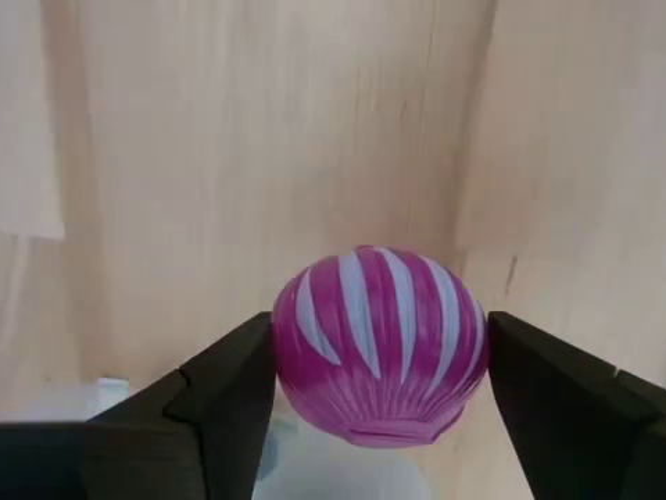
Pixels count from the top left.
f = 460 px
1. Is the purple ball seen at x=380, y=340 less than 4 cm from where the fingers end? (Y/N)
Y.
